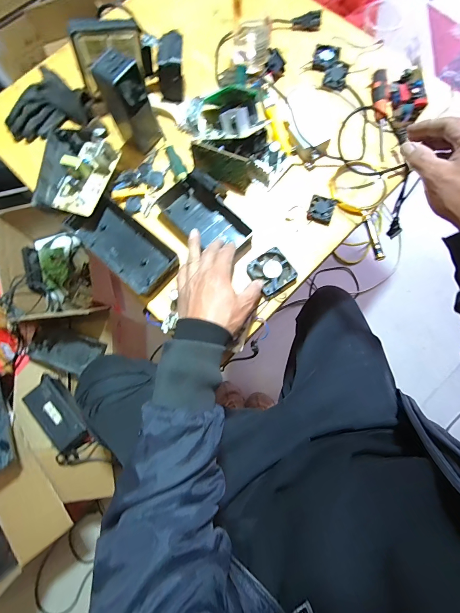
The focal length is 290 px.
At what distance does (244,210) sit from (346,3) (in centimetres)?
112.7

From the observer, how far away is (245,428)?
0.487 metres

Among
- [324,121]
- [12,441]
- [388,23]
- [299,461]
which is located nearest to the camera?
[299,461]

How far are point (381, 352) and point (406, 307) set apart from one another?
0.483 meters

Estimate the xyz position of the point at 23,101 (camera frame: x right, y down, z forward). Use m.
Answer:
(-0.367, -0.365, 0.513)

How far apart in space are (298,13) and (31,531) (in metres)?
1.174

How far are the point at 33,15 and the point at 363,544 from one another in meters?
1.454

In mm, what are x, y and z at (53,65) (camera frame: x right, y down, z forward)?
(-336, -459, 548)

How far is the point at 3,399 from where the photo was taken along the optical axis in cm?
66.2

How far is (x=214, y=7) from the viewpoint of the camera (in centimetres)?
57.4

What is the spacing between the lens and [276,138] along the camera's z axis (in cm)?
50.5

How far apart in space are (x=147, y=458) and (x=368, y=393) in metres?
0.410

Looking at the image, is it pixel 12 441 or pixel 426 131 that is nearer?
pixel 426 131

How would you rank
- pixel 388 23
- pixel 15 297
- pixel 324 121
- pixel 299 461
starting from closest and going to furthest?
pixel 299 461 → pixel 324 121 → pixel 15 297 → pixel 388 23

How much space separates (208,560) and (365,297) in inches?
36.92

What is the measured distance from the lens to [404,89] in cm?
48.1

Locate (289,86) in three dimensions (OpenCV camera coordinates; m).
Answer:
(0.105, -0.391, 0.511)

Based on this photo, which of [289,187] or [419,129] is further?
[289,187]

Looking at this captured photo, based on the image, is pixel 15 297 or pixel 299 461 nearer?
pixel 299 461

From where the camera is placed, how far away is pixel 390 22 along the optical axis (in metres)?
1.252

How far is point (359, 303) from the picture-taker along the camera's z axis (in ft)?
3.348

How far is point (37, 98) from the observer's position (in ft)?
1.677

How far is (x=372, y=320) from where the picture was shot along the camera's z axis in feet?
3.290
